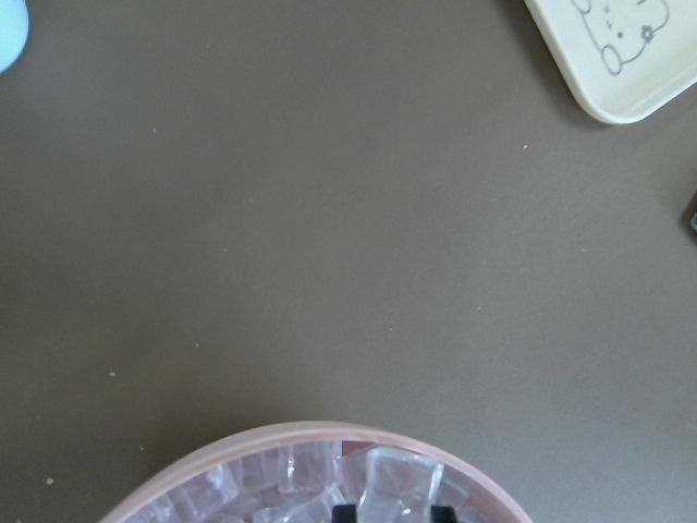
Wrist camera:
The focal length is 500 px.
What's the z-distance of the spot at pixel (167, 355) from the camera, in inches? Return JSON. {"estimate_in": 10.0}
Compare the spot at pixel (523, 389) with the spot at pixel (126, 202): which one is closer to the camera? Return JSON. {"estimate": "spot at pixel (126, 202)"}
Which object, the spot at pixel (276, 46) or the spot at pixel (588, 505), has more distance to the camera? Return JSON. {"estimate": "spot at pixel (588, 505)"}
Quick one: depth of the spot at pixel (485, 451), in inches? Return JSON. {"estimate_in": 11.7}
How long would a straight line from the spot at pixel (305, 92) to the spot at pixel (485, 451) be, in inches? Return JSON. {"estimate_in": 9.1}
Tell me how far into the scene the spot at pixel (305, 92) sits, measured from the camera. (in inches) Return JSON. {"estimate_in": 10.8}
